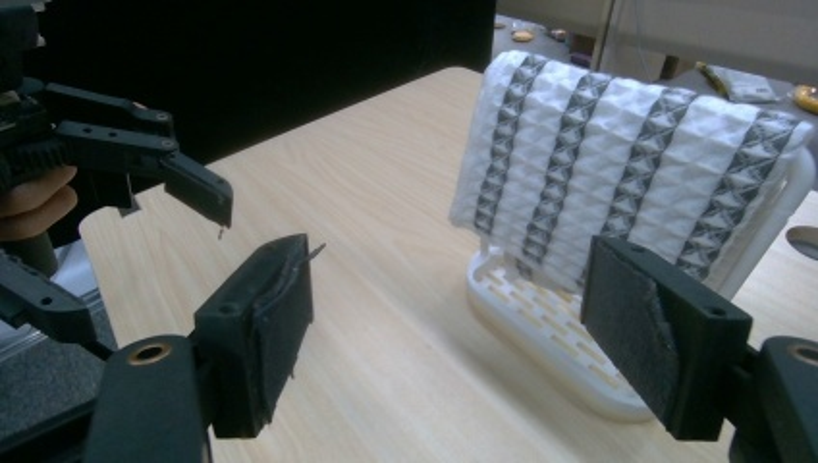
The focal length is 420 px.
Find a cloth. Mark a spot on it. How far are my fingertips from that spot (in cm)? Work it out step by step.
Where the fingertips would meet: at (441, 255), depth ≈ 11.2 cm
Cloth: at (629, 159), depth ≈ 18.9 cm
Ahead = object depth - fingertip depth = 18.9 - 11.2 = 7.7 cm
Right of the fingertips ≈ 9.1 cm
Down from the fingertips ≈ -3.9 cm
Total distance = √(ahead² + right² + down²) = √(7.7² + 9.1² + (-3.9)²) = 12.5 cm
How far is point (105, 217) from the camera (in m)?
0.46
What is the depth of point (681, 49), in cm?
143.5
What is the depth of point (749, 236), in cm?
17.3
